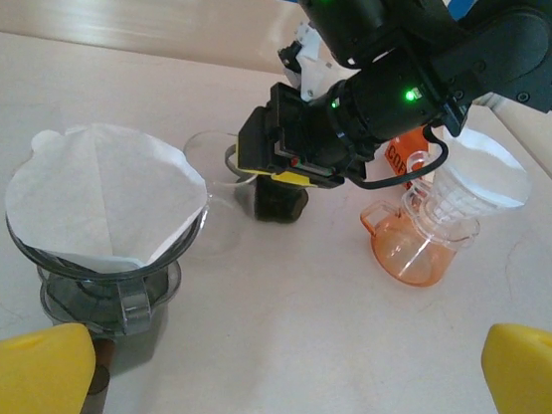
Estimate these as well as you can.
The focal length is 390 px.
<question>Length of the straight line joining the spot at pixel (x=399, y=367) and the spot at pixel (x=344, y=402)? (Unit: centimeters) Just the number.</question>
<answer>7.8</answer>
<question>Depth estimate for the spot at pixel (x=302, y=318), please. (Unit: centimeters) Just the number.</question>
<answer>41.5</answer>
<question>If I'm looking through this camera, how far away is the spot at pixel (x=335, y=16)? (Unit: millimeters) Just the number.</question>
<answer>247</answer>
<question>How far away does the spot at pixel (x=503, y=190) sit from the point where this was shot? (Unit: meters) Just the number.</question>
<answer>0.364</answer>
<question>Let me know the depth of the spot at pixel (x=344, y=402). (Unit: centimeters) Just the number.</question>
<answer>37.0</answer>
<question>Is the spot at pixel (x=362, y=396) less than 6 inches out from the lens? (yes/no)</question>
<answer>no</answer>
